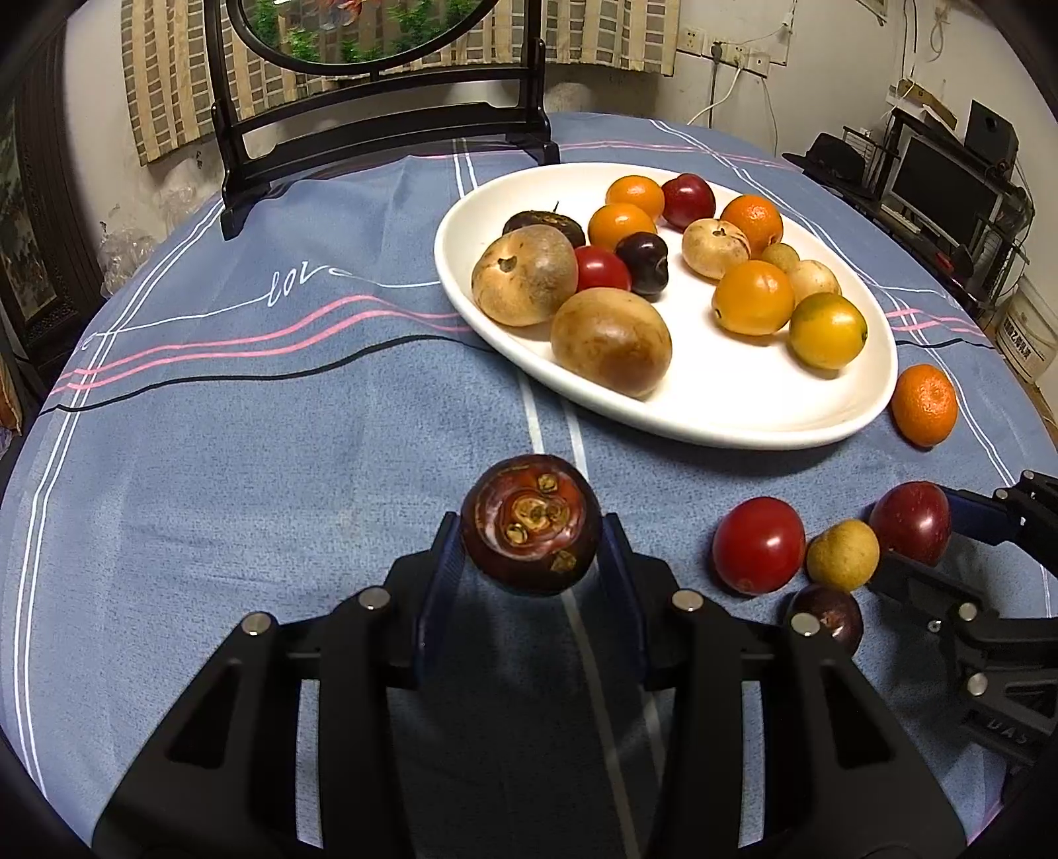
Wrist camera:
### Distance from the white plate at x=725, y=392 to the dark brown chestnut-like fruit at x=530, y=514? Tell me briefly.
About 104 millimetres, straight-line.

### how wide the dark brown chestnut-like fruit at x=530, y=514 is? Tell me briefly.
I'd say 39 millimetres.

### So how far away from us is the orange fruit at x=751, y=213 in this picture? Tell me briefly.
201 millimetres from the camera.

